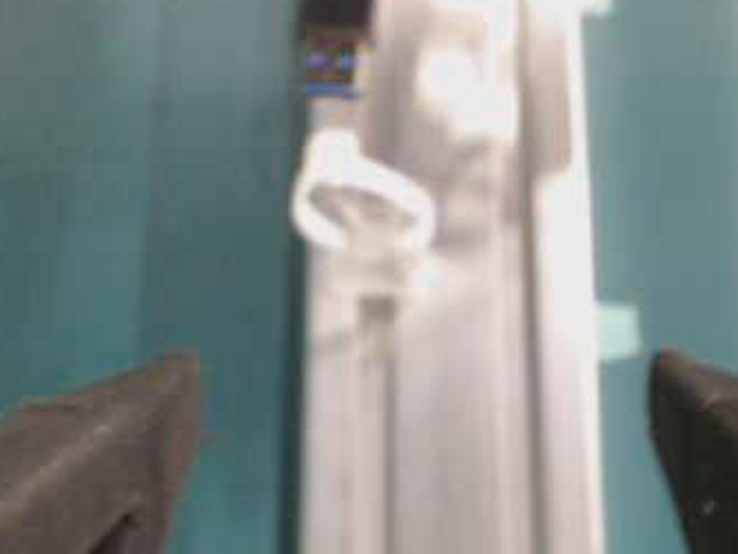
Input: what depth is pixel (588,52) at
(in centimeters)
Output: 34.8 cm
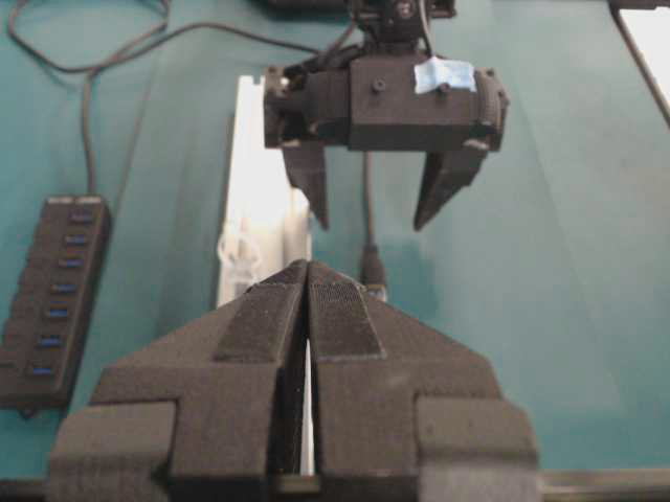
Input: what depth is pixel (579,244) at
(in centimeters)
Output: 49.8 cm
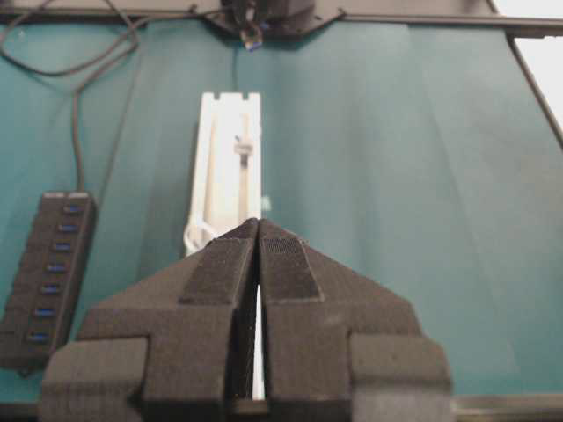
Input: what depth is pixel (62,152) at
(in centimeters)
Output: 56.6 cm
